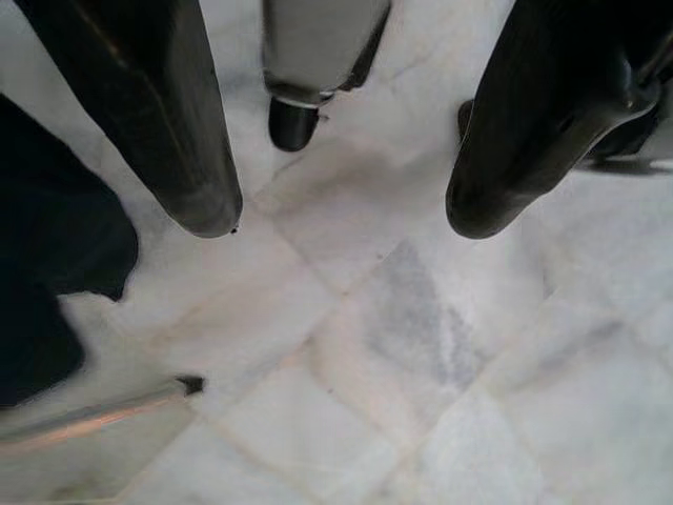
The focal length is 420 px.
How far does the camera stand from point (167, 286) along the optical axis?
2.061ft

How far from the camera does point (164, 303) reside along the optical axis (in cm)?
62.7

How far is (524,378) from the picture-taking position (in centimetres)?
67.8

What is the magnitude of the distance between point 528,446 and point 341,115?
603 mm

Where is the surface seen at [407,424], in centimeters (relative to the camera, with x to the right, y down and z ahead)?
(10.8, 25.7, 66.0)

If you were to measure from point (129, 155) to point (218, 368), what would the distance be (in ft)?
2.010

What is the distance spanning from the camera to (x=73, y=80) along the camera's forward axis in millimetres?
72

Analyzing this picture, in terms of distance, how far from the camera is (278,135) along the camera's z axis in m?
0.628

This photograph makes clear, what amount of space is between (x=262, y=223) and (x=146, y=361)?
26.5 cm

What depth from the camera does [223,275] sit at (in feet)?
2.087

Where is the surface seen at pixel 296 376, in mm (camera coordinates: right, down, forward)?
(-63, 178, 646)

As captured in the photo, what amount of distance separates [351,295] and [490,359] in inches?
9.92

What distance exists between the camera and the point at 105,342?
0.617m

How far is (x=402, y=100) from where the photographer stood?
660 millimetres

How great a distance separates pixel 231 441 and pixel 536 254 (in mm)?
559

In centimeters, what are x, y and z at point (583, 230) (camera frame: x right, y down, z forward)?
(40.0, -4.6, 69.0)

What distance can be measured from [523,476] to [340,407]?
319 mm

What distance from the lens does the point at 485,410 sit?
68.3 centimetres
